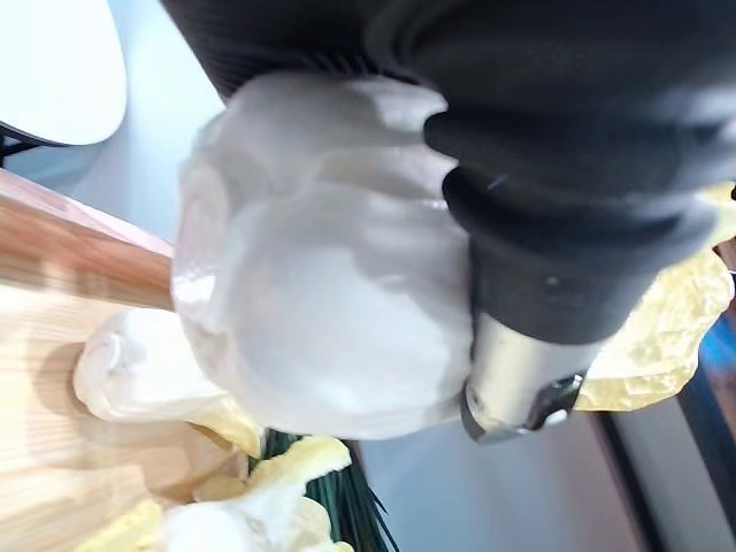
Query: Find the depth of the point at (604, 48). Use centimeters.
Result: 4.2 centimetres.
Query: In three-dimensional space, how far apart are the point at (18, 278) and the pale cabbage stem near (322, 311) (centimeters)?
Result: That's roughly 25.2 centimetres.
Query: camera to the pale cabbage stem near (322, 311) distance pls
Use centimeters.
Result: That's 7.9 centimetres.
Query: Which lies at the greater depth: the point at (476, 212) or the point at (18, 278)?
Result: The point at (18, 278) is deeper.
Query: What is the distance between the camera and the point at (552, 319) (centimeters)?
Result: Maybe 6.9 centimetres.
